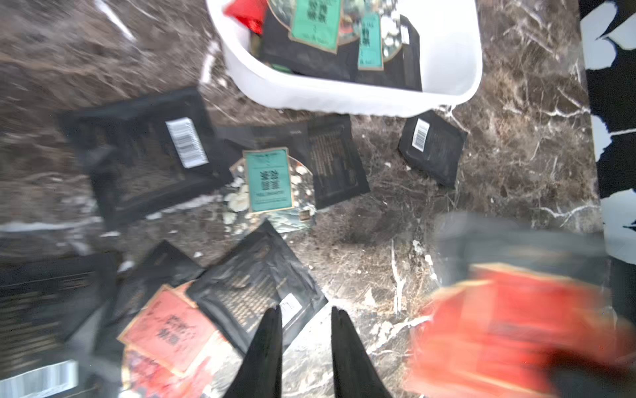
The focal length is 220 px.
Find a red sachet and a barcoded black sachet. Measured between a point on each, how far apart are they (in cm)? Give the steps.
Red sachet: pixel (246, 14), depth: about 15.6 cm
Barcoded black sachet: pixel (146, 145), depth: about 16.2 cm
Gap in the image plane: about 11.2 cm
Depth gap = 16.2 - 15.6 = 0.6 cm
Total distance = sqrt(gap in the image plane^2 + depth gap^2) = sqrt(11.2^2 + 0.6^2) = 11.2 cm
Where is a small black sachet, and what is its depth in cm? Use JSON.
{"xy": [431, 141], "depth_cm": 26.8}
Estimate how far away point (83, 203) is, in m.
0.149
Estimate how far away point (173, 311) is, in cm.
15.8
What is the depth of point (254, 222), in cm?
18.7
